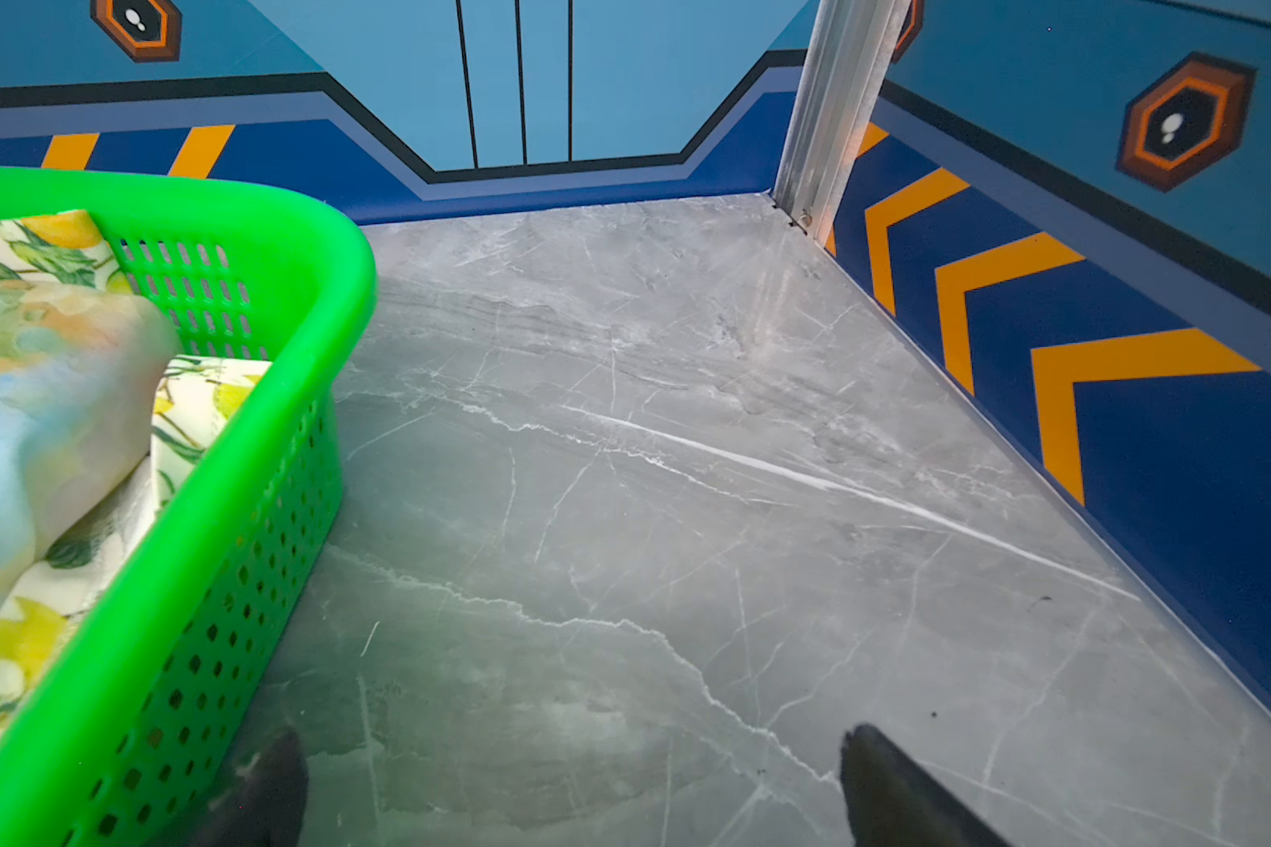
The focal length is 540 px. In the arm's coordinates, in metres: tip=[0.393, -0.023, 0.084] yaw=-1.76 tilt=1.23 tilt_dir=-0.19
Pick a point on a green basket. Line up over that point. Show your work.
Green basket: at (246, 258)
Going straight down, the gripper lands at: (566, 843)
Gap right in the image ≈ -0.112 m
Gap up in the image ≈ 0.147 m
Image right, in the arm's axes = (cos(yaw), sin(yaw)) = (cos(-1.76), sin(-1.76)) = (-0.188, -0.982)
Image up, in the arm's axes = (-sin(yaw), cos(yaw)) = (0.982, -0.188)
Move = gap right × image right + gap up × image up = -0.112 × (-0.188, -0.982) + 0.147 × (0.982, -0.188) = (0.165, 0.082) m
Target = tip + move = (0.393, -0.023) + (0.165, 0.082) = (0.558, 0.059) m
Length of the move = √(0.165² + 0.082²) = 0.184 m
Lined up before moving (within 0.02 m)? 0.184 ≥ 0.02, so no
